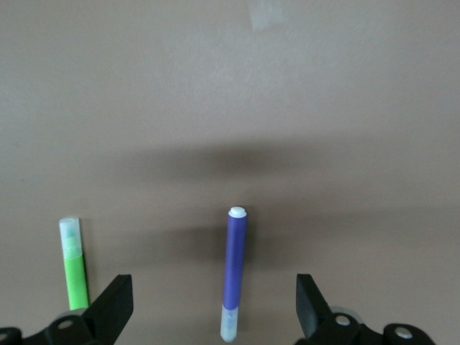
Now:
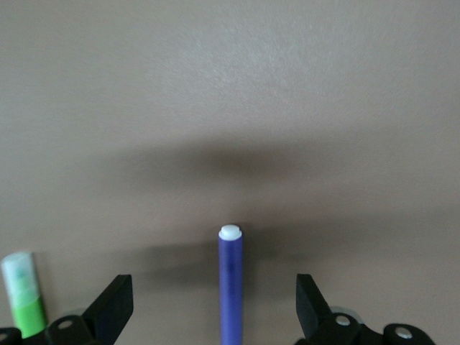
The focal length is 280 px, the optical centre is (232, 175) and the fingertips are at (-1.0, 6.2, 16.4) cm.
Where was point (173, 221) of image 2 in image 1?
[192, 200]
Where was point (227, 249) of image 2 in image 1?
[234, 227]
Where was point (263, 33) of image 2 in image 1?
[274, 62]
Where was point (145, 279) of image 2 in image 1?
[165, 247]
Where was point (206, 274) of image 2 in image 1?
[216, 241]
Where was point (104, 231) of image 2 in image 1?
[136, 206]
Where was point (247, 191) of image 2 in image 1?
[253, 181]
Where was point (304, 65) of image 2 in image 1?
[304, 88]
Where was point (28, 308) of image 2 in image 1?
[74, 261]
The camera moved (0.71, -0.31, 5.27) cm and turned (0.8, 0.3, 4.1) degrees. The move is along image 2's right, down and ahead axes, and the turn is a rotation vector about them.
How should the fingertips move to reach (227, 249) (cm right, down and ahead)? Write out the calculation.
Same point in image 1: (234, 227)
Lens distortion: small, but the parallax is too slight for a reliable depth
Depth by eye: about 18.2 cm
Right of the camera = (x - centre x) * depth / focal length = (227 - 232) * 18.2 / 280 = -0.3 cm
Down from the camera = (y - centre y) * depth / focal length = (249 - 175) * 18.2 / 280 = 4.8 cm
Offset = (right, down, depth) - fingertips = (-0.3, 4.8, 18.2) - (-1.0, 6.2, 16.4) = (0.7, -1.4, 1.8) cm
Would closing now pinch that exact spot? no
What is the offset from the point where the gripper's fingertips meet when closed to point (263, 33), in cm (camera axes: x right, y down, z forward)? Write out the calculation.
Same point in image 1: (274, 62)
Lens distortion: small
With the camera's turn undone = (274, 62) rotated by (-0.8, -0.3, -4.1) degrees = (264, 64)
Parallax in y = 64 - 33 = 31 px
Pixels from centre = 64 - 175 = -111 px
Depth = (focal length * move down - pixels from centre * move ahead) / parallax = (280 * (-0.31) - (-111) * 5.27) / 31 = (-86.8 - (-584.97)) / 31 = 498.17 / 31 = 16.1 cm
Right of the camera = (x - centre x) * depth / focal length = (263 - 232) * 16.1 / 280 = 1.8 cm
Down from the camera = (y - centre y) * depth / focal length = (33 - 175) * 16.1 / 280 = -8.2 cm
Offset = (right, down, depth) - fingertips = (1.8, -8.2, 16.1) - (-1.0, 6.2, 16.4) = (2.8, -14.4, -0.3) cm
Would closing now pinch that exact spot? no
